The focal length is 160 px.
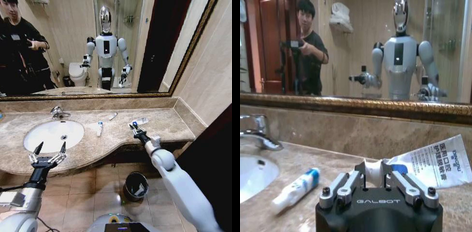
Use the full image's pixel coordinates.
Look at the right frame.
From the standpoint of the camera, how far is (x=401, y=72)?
130.4 centimetres

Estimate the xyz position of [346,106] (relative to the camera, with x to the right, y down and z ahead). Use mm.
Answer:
(-34, -29, 625)

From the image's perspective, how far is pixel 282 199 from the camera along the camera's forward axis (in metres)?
0.38

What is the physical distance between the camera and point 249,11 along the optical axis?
2242 mm

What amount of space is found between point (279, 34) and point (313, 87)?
942 millimetres

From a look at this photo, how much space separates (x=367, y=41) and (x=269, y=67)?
171.8 cm

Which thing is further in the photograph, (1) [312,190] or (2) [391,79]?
(2) [391,79]

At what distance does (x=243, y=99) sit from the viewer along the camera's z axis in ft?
2.83

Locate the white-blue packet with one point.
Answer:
[433,164]

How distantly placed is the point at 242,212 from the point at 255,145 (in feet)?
1.38

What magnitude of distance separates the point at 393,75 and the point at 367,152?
85.3 centimetres

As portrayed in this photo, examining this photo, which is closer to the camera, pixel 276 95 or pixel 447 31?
pixel 276 95

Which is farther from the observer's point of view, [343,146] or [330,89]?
[330,89]

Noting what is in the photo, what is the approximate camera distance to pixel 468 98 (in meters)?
1.57

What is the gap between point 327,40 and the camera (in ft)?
8.25

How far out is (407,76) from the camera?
1322mm

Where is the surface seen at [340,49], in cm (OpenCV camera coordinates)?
(-27.2, -89.6, 289.2)

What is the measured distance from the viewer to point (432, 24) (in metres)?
2.51
